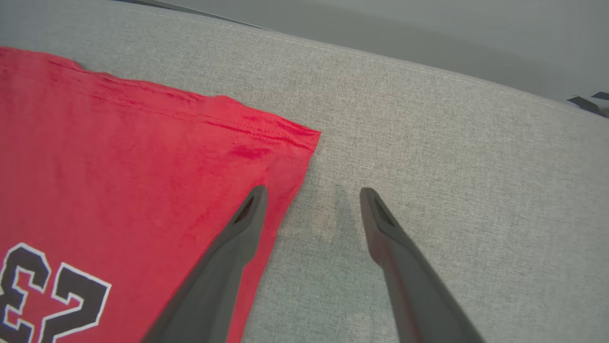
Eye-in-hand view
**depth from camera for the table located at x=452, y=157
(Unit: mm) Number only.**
174

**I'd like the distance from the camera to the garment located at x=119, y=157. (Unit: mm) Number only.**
161

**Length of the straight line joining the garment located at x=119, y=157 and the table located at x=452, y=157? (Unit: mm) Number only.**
241

